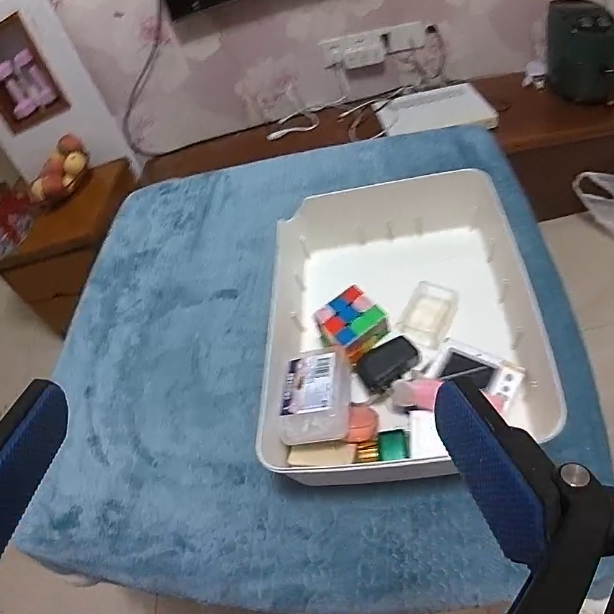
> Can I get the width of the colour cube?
2.4 inches.
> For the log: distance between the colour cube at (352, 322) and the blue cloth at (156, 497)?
10.7 inches.
